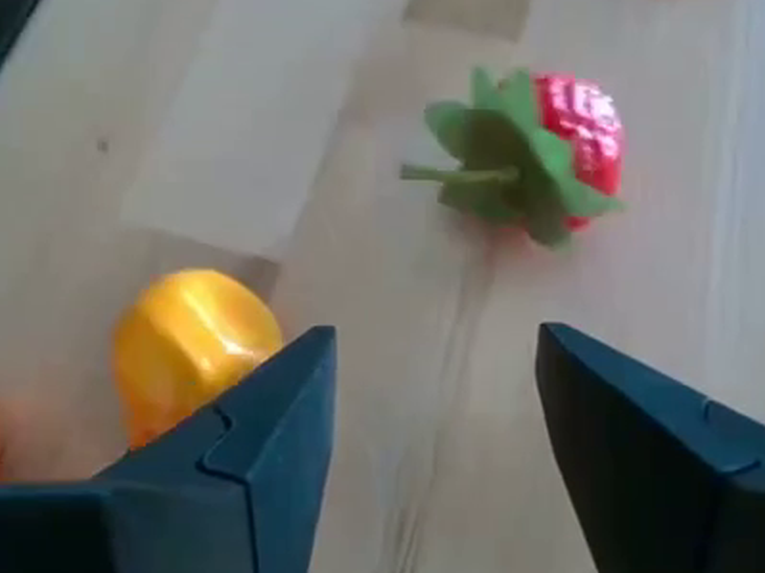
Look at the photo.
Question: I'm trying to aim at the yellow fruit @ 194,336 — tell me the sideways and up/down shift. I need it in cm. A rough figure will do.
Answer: left 4 centimetres, up 0 centimetres

